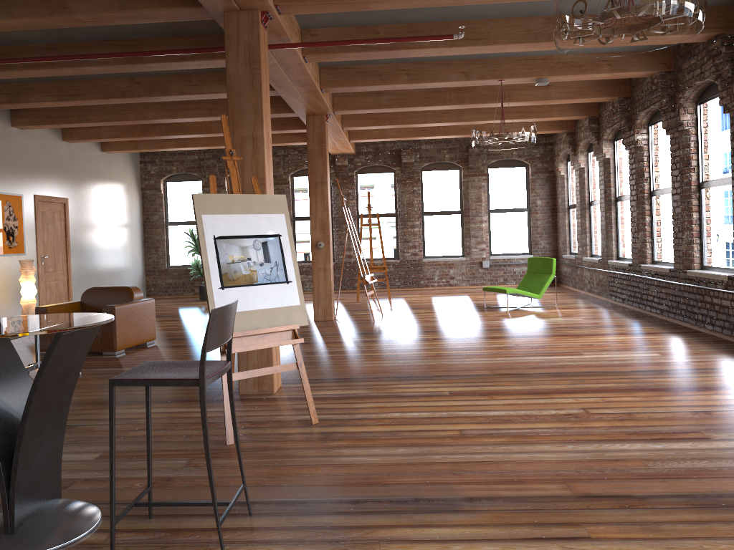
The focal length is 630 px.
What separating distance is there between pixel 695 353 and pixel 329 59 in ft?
15.4

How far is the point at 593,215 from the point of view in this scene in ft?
38.8

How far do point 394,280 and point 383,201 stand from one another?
181 cm

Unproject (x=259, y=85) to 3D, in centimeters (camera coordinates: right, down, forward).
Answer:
(-86, -128, 506)

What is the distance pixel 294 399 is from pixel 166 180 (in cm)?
1089

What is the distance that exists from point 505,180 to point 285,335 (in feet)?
35.6

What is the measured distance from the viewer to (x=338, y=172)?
1421cm

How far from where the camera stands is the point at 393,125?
10.9 meters

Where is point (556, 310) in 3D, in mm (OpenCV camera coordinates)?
(2899, 991, 9708)

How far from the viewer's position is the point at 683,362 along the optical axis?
5702 mm

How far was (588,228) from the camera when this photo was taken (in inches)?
474

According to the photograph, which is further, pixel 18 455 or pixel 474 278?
pixel 474 278

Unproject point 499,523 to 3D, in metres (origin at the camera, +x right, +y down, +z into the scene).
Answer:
(0.56, 1.18, 2.69)

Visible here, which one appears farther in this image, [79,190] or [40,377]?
[79,190]

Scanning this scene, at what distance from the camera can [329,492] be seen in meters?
3.10

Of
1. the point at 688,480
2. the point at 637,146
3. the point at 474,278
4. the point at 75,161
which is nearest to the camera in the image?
the point at 688,480

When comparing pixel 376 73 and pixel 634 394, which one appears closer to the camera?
pixel 634 394

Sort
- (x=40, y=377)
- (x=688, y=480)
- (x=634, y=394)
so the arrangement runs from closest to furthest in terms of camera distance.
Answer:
(x=40, y=377) → (x=688, y=480) → (x=634, y=394)

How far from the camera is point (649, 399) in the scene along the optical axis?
454cm

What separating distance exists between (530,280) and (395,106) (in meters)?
3.60

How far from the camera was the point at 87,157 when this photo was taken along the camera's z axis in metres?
12.1

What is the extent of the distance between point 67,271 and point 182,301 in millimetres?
2855

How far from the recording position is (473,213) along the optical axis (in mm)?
14160
